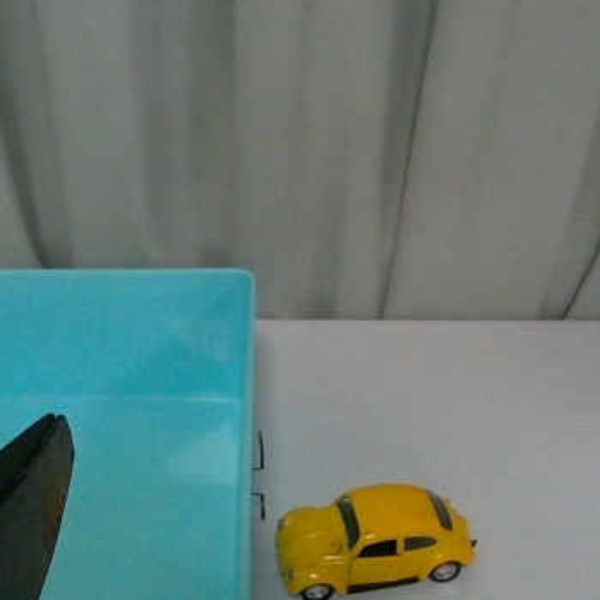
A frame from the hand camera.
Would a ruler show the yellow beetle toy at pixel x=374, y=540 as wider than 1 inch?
yes
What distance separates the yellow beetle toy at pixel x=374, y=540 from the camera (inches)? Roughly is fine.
14 inches
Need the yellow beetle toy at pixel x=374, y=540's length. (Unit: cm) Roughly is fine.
10 centimetres
